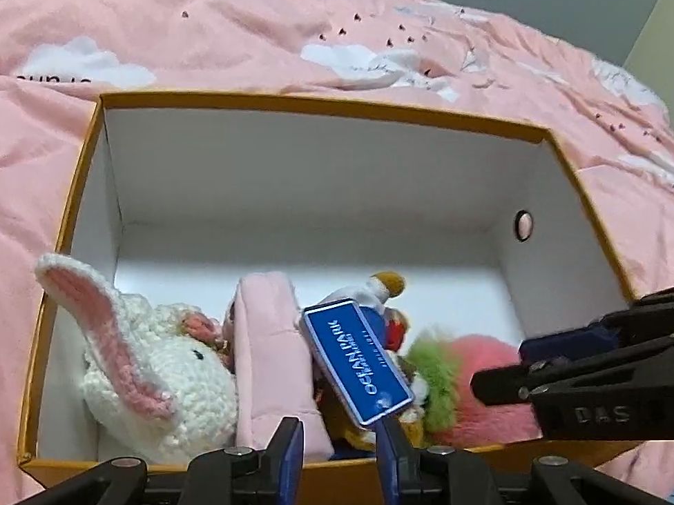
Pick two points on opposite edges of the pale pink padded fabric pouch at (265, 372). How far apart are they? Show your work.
Real span: about 3.4 cm
Opposite edges: (236, 379), (312, 361)
Span in the image = sqrt((312 - 236)^2 + (379 - 361)^2) = 78 px
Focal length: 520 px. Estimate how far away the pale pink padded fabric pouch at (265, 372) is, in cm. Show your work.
Depth = focal length * real span / span in the image = 520 * 3.4 / 78 = 22.7 cm
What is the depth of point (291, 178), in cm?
33.9
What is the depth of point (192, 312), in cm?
26.0
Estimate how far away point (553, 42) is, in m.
1.074
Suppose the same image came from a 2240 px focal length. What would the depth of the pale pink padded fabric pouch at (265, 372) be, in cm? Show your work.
Depth = focal length * real span / span in the image = 2240 * 3.4 / 78 = 97.6 cm
